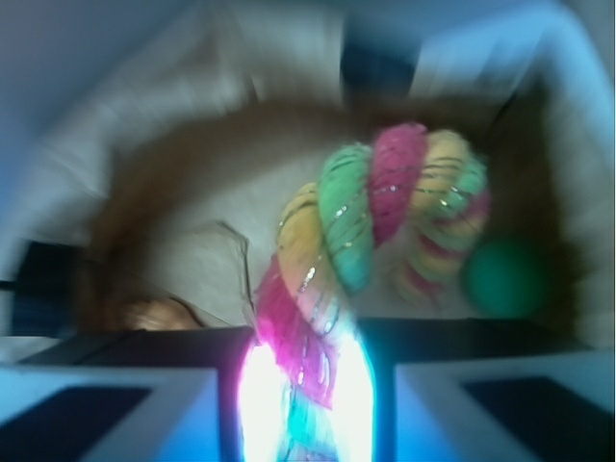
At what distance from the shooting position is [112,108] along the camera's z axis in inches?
4.71

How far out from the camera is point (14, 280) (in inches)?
4.77

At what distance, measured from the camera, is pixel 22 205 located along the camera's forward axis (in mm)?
121

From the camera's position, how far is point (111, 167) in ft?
0.42

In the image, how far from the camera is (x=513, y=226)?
0.16 metres

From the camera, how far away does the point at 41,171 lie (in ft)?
0.39

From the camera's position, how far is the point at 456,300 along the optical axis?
17.7 cm

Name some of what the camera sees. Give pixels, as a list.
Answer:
- rope (371, 226)
